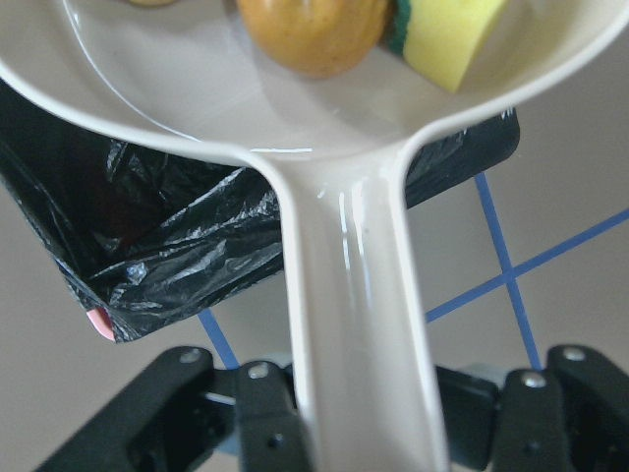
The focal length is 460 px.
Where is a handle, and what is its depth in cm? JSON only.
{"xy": [366, 383], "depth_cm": 11.6}
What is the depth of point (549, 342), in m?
0.432
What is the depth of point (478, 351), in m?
0.419
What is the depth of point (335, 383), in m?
0.114
